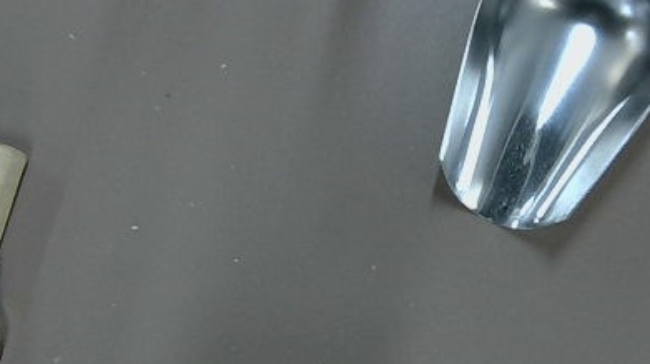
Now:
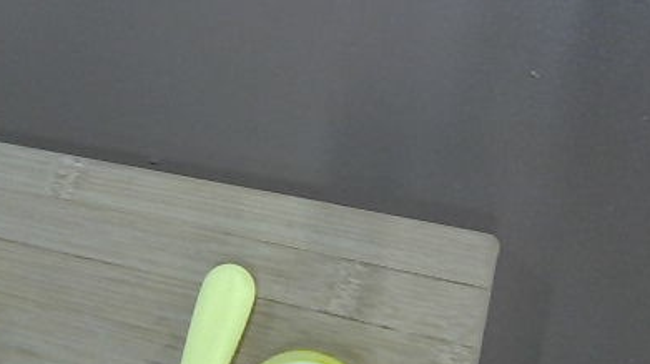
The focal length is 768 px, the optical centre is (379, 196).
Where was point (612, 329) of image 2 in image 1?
[100, 223]
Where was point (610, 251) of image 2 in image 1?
[107, 167]
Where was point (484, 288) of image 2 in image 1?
out of view
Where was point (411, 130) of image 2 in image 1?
out of view
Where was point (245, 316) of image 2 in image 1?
out of view
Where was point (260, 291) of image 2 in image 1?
out of view
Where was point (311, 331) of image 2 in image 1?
out of view
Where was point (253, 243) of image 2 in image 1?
out of view
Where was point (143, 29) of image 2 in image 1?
out of view
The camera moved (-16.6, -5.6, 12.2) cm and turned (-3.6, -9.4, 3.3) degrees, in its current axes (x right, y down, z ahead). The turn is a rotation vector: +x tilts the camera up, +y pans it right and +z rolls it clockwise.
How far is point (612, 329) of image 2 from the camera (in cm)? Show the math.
Match in image 1: (100, 223)
Lens distortion: small
Corrected for the turn = (100, 223) rotated by (3.6, 9.4, -3.3) degrees = (236, 186)
Shift in x = 236 − 612 = -376 px
Pixels from centre = 236 − 379 = -143 px
Depth = (focal length × move right − pixels from centre × move ahead) ÷ shift = (768 × (-16.6) − (-143) × 12.2) ÷ (-376) = (-12748.8 − (-1744.6)) ÷ (-376) = -11004.2 ÷ (-376) = 29.3 cm
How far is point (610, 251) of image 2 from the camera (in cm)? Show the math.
Match in image 1: (107, 167)
Lens distortion: small
Corrected for the turn = (107, 167) rotated by (3.6, 9.4, -3.3) degrees = (239, 132)
Shift in x = 239 − 610 = -371 px
Pixels from centre = 239 − 379 = -140 px
Depth = (focal length × move right − pixels from centre × move ahead) ÷ shift = (768 × (-16.6) − (-140) × 12.2) ÷ (-371) = (-12748.8 − (-1708)) ÷ (-371) = -11040.8 ÷ (-371) = 29.8 cm
